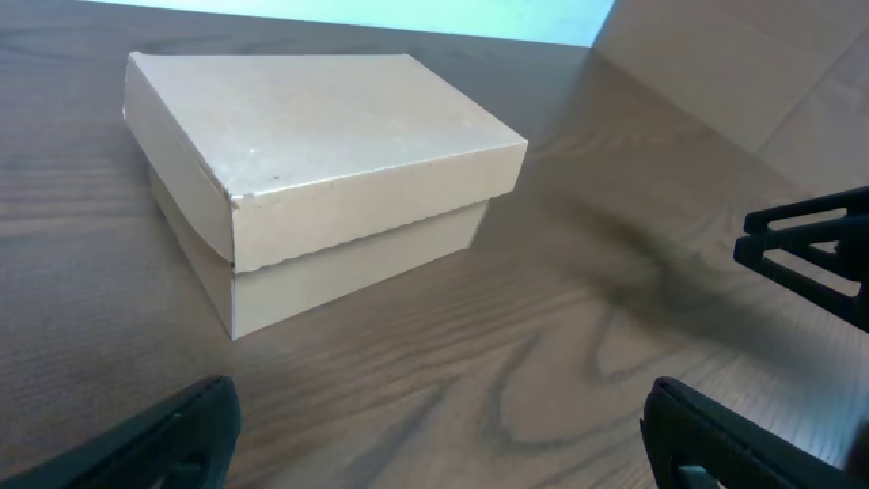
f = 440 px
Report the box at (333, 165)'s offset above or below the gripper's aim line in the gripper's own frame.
Up: 0.014m
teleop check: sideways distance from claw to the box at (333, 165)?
Left: 0.049m
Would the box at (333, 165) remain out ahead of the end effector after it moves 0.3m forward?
No
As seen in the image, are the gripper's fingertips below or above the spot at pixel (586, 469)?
Above
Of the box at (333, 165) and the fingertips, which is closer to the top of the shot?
The box at (333, 165)
